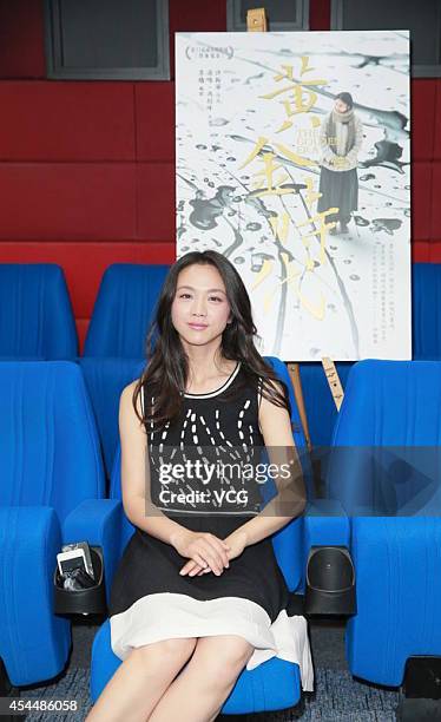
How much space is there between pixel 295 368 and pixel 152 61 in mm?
1893

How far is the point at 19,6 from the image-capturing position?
12.2 feet

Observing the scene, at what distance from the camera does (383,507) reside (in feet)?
5.83

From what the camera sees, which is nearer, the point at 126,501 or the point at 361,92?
the point at 126,501

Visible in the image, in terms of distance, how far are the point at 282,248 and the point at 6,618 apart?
147 centimetres

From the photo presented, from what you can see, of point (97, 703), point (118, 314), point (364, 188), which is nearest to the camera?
point (97, 703)

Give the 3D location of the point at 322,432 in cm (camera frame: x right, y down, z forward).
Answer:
(38, 27, 307)

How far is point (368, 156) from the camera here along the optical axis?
2533 millimetres

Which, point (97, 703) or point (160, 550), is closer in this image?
point (97, 703)

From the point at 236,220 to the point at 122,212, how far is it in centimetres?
146

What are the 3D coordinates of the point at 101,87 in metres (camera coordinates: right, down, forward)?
(-0.54, -1.24, 3.74)

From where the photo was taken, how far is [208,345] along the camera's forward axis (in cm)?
174

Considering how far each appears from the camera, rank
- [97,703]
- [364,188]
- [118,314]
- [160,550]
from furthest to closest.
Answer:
[118,314], [364,188], [160,550], [97,703]

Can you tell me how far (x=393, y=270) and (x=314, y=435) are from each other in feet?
2.61

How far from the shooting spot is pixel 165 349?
174cm

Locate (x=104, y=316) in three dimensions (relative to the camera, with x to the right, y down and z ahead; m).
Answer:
(-0.47, -0.18, 3.36)

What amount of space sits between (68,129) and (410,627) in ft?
9.82

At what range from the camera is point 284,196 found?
2539mm

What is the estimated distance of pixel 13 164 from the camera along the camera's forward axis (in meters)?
3.82

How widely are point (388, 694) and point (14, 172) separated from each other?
288 cm

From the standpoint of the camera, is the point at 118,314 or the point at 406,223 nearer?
the point at 406,223

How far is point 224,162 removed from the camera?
254 cm

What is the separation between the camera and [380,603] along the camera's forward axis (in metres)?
1.41
